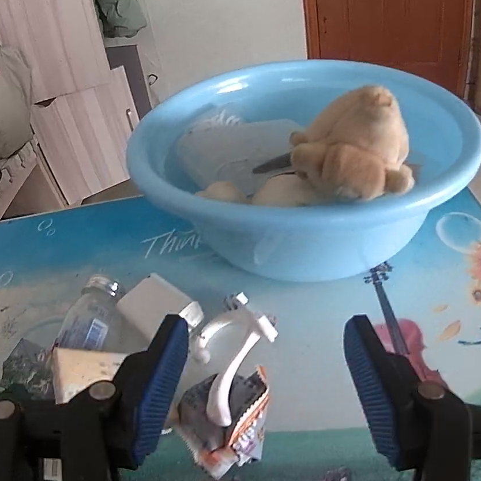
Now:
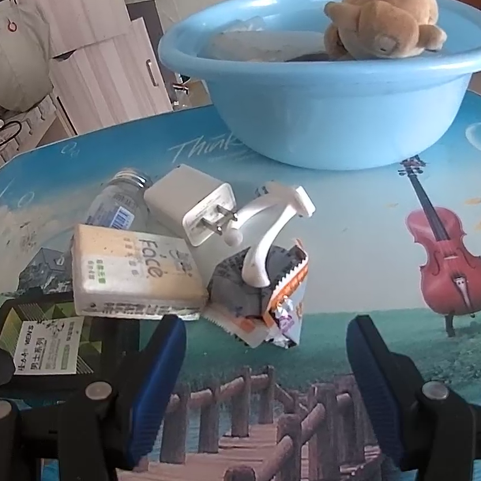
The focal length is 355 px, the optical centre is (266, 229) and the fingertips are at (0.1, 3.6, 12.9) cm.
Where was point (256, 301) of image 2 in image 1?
[220, 434]
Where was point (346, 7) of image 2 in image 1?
[311, 150]
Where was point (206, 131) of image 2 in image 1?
[177, 226]
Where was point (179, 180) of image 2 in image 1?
[149, 292]
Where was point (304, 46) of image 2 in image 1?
[273, 150]
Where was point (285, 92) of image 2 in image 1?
[248, 229]
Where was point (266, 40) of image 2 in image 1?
[234, 144]
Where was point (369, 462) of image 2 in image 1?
out of view
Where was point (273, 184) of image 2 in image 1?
[240, 299]
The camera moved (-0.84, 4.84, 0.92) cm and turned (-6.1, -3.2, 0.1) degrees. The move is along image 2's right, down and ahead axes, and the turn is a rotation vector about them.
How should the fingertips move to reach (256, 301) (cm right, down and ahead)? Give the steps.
Match in image 1: (220, 434)
Lens distortion: too large to triangulate
Estimated depth ≈ 13.9 cm
Right of the camera = (x - centre x) × depth / focal length = (256 - 266) × 13.9 / 355 = -0.4 cm
Down from the camera = (y - centre y) × depth / focal length = (301 - 229) × 13.9 / 355 = 2.8 cm
Offset = (right, down, depth) - fingertips = (-0.4, 2.8, 13.9) - (0.1, 3.6, 12.9) = (-0.5, -0.8, 1.0) cm
Between the fingers? maybe
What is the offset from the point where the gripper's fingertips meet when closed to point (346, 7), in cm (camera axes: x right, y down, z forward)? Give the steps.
Match in image 1: (311, 150)
Lens distortion: too large to triangulate
Estimated depth ≈ 13.0 cm
Right of the camera ≈ 3.5 cm
Down from the camera ≈ -9.7 cm
Offset = (right, down, depth) - fingertips = (3.5, -9.7, 13.0) - (0.1, 3.6, 12.9) = (3.4, -13.3, 0.1) cm
Between the fingers? no
